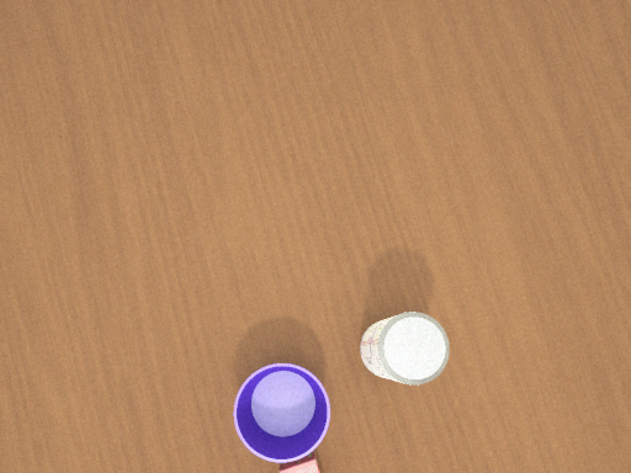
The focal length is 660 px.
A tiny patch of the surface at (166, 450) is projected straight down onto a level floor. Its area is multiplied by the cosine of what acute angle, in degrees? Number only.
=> 0
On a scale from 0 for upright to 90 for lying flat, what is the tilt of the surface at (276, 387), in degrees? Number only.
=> 90
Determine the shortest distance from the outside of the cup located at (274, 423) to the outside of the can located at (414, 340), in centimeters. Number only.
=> 4
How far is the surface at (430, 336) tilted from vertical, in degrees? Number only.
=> 90
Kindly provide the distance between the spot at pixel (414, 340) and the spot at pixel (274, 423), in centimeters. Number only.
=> 18
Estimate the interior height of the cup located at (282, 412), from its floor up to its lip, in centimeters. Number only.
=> 9
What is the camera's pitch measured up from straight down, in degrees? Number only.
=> 10
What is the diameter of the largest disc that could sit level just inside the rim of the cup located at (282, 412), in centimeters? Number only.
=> 7
